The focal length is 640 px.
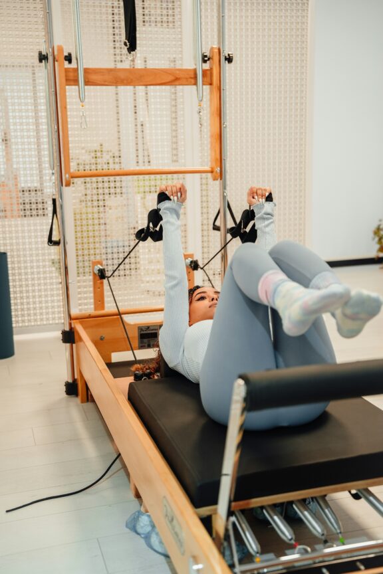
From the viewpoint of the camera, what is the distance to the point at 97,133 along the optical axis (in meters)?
4.27

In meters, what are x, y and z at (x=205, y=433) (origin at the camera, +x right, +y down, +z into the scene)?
(0.04, 0.41, 1.78)

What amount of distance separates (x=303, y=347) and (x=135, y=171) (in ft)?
5.59

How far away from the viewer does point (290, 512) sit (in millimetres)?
2068

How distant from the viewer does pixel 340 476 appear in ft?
5.34

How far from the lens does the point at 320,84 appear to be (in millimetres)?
6812

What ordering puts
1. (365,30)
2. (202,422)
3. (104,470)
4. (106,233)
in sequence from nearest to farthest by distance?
(202,422), (104,470), (106,233), (365,30)

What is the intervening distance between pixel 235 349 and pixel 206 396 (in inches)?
7.3

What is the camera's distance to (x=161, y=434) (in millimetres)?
1846

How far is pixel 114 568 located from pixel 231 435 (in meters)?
0.90

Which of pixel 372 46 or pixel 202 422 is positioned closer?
pixel 202 422

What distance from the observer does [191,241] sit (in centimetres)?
454

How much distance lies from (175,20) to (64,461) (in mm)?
3063

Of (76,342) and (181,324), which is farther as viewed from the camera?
(76,342)

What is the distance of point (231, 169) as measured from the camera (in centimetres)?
449

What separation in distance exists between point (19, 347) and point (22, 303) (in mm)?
360

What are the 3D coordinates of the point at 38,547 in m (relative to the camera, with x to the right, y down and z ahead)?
(-0.47, 0.81, 1.99)

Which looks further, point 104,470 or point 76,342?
point 76,342

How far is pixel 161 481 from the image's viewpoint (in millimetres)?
1615

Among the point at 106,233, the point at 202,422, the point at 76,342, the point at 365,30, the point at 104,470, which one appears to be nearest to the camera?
the point at 202,422

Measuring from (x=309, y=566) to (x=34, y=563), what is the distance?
2.89 feet

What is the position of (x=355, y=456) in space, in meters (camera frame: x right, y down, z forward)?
(0.42, 0.43, 1.63)

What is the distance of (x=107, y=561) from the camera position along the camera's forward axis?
1.89 m
